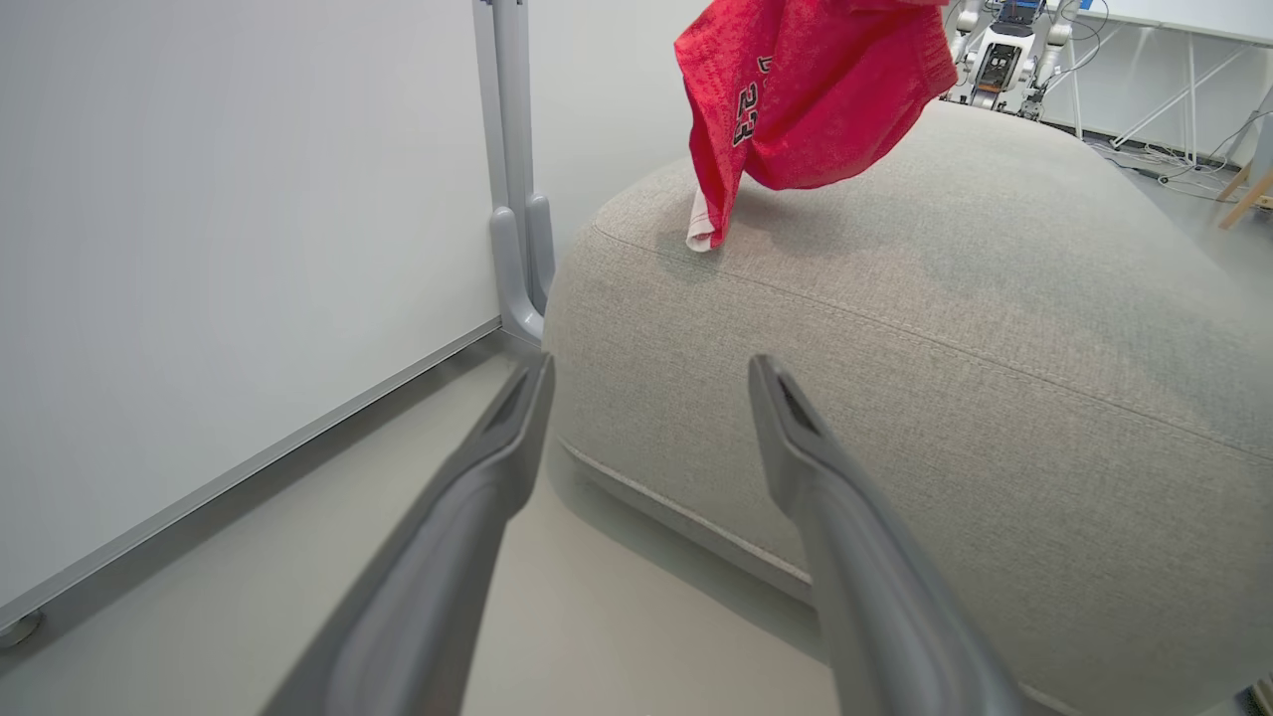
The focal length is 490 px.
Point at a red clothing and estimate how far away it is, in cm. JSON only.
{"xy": [816, 73], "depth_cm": 31.0}
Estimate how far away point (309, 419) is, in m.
0.504
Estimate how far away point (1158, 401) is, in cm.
24.7
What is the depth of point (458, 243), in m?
0.593
